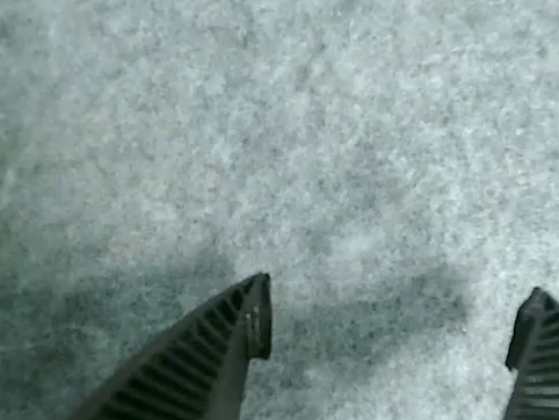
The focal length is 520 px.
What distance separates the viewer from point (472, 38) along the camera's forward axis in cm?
14.5

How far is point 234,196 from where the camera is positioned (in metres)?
0.142

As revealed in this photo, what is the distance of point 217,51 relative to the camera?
0.147m

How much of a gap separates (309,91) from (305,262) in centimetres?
4.8

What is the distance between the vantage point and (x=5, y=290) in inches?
5.58

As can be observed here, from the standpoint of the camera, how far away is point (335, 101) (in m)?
0.144

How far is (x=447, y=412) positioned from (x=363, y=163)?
0.222ft

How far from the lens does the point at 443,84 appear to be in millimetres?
144

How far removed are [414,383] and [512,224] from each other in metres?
0.049

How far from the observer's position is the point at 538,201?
0.456 feet

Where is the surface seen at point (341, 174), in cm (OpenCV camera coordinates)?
(1.7, -1.0, 14.2)

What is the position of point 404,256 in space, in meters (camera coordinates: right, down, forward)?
(0.033, 0.013, 0.138)

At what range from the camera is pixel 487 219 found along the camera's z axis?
139 millimetres

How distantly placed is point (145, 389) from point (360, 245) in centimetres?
6.9

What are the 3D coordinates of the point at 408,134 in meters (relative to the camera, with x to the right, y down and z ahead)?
(0.036, -0.021, 0.142)

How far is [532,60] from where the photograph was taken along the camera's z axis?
14.4 centimetres

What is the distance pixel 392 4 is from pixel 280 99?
1.69 inches

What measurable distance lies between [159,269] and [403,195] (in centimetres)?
6.8
